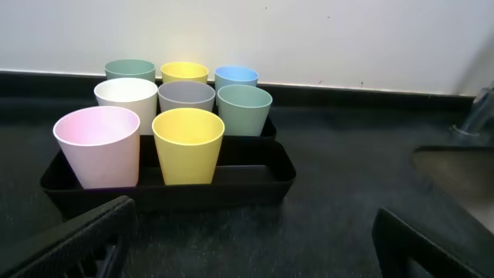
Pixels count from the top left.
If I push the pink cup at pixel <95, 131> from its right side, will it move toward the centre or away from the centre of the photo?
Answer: away from the centre
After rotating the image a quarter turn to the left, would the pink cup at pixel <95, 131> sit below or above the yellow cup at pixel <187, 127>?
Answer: below
